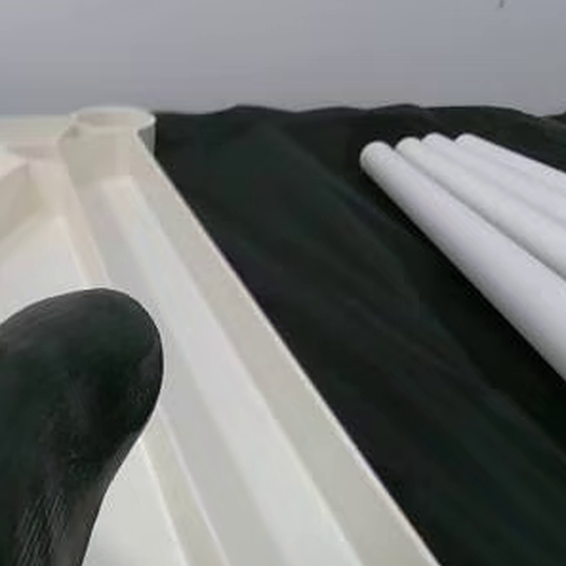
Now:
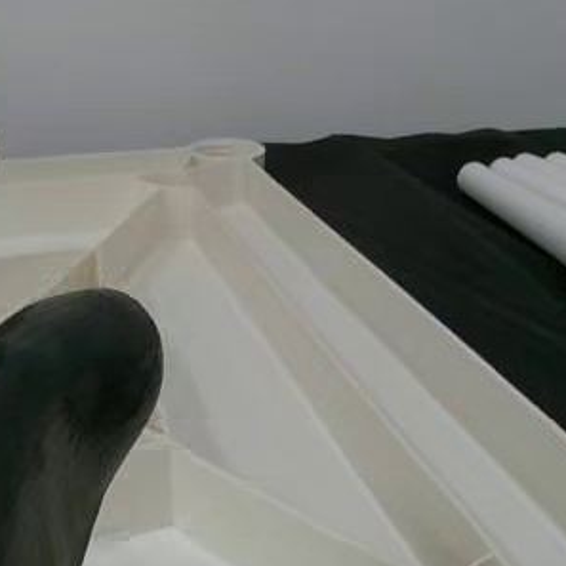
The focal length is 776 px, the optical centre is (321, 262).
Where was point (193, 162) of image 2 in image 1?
[73, 132]
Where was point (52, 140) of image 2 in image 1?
out of view
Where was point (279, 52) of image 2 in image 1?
[184, 16]
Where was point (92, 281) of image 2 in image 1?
out of view
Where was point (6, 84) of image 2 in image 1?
out of view
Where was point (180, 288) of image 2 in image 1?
[23, 275]
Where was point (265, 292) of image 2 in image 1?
[107, 284]
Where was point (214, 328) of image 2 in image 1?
hidden
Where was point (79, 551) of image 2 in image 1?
on the gripper
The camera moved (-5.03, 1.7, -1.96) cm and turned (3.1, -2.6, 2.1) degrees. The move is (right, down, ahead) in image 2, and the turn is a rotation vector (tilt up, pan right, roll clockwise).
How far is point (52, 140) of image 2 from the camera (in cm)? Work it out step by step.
Match in image 1: out of view, so can't triangulate
Depth by eye ≈ 59.5 cm
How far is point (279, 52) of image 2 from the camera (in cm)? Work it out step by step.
Match in image 1: (184, 16)
Lens distortion: small
Corrected for the turn = (184, 16) rotated by (-3.1, 2.6, -2.1) degrees = (214, 67)
Disparity in x = 214 − 279 = -65 px
Pixels from centre = 214 − 321 = -107 px
Depth = (focal length × move right − pixels from centre × move ahead) ÷ disparity = (776 × (-5.03) − (-107) × (-1.96)) ÷ (-65) = (-3903.28 − 209.72) ÷ (-65) = -4113 ÷ (-65) = 63.3 cm
